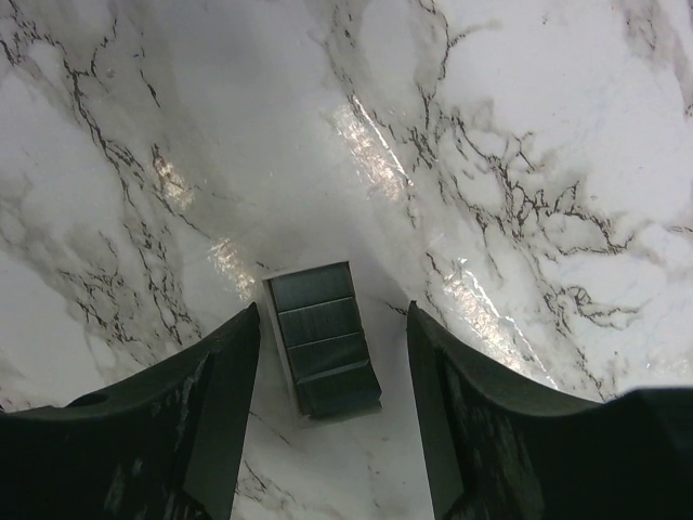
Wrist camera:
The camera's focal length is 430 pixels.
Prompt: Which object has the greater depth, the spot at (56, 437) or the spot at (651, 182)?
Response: spot at (651, 182)

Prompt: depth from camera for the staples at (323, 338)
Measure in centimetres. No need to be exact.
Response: 15

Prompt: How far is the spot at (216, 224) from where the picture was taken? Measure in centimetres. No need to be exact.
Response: 15

